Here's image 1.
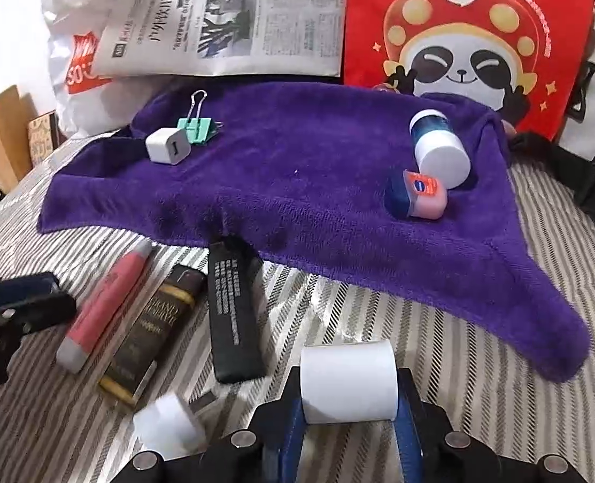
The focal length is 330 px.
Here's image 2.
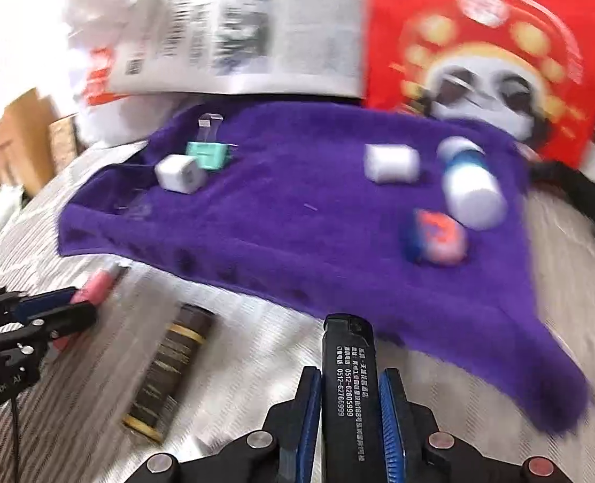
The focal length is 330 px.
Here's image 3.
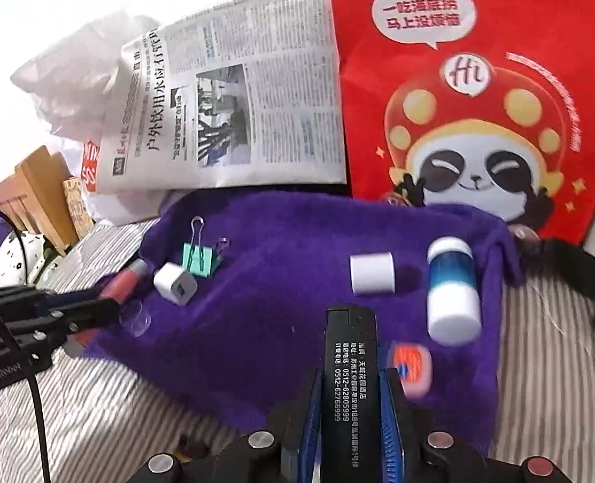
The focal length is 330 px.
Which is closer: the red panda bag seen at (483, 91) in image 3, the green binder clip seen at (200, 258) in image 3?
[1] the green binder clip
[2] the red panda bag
2
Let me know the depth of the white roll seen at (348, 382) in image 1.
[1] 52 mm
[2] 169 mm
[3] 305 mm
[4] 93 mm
4
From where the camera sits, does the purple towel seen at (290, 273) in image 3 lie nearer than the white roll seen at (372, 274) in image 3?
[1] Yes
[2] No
2
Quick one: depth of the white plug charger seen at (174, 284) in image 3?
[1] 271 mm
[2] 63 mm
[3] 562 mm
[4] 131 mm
1
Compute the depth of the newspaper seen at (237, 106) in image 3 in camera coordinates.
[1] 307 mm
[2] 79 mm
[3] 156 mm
1
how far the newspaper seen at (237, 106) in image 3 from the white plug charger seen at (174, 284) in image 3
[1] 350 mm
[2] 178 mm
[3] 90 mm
2
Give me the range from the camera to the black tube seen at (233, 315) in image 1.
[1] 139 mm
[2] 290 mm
1
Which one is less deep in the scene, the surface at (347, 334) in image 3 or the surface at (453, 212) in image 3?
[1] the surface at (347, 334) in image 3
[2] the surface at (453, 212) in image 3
1
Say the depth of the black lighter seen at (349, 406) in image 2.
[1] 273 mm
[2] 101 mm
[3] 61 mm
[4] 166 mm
2
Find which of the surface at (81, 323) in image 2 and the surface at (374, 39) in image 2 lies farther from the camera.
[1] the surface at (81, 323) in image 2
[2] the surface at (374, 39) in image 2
2
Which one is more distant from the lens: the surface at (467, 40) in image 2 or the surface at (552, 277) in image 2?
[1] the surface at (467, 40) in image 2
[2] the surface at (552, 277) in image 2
1
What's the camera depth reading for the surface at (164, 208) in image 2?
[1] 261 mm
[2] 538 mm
1
